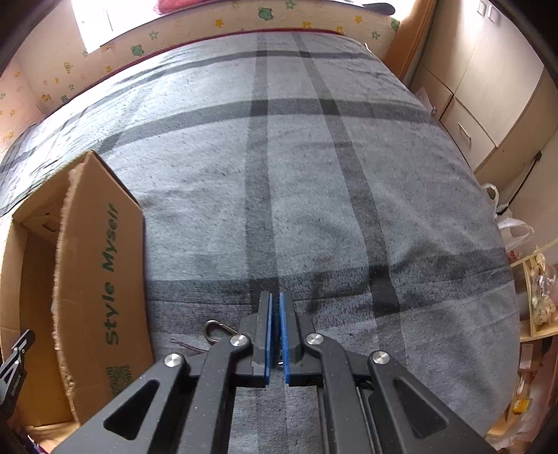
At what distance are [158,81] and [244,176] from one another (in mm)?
465

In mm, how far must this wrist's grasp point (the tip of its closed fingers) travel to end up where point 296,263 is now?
73

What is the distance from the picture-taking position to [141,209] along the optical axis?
225mm

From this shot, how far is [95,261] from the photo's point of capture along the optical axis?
12.5 centimetres

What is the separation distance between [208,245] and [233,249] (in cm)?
2.7

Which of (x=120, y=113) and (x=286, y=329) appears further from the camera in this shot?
(x=120, y=113)

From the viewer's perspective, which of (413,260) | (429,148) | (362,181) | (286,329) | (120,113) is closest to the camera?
(286,329)

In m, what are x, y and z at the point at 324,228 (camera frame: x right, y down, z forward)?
(0.049, -0.014, 0.210)

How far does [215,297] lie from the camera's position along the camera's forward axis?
7.50 inches

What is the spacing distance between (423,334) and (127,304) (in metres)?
0.282

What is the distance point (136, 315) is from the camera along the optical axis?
0.542 feet

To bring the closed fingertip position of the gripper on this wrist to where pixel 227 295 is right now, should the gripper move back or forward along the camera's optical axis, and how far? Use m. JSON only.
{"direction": "forward", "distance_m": 0.062}

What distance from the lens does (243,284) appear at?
0.638 feet

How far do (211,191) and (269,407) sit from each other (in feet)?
0.763

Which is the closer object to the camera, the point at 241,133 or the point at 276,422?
the point at 276,422

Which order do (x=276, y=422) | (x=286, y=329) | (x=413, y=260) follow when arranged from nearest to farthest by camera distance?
1. (x=286, y=329)
2. (x=276, y=422)
3. (x=413, y=260)

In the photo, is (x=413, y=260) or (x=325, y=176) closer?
(x=413, y=260)

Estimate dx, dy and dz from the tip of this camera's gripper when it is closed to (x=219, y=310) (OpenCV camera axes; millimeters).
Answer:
(-52, 26, 57)

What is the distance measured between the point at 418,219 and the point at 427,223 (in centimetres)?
1.4

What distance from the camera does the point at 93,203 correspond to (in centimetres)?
13.1

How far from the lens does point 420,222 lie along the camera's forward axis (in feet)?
0.676

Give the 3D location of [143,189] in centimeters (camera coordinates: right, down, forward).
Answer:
(-17.5, -7.0, 24.2)

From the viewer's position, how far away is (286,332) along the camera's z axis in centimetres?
8.7

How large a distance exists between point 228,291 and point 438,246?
0.231 metres

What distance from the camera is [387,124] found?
0.279m

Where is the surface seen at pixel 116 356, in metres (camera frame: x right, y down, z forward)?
(-0.125, 0.090, 0.117)

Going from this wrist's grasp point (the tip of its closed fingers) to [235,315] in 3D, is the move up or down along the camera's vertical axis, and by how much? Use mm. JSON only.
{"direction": "down", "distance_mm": 30}
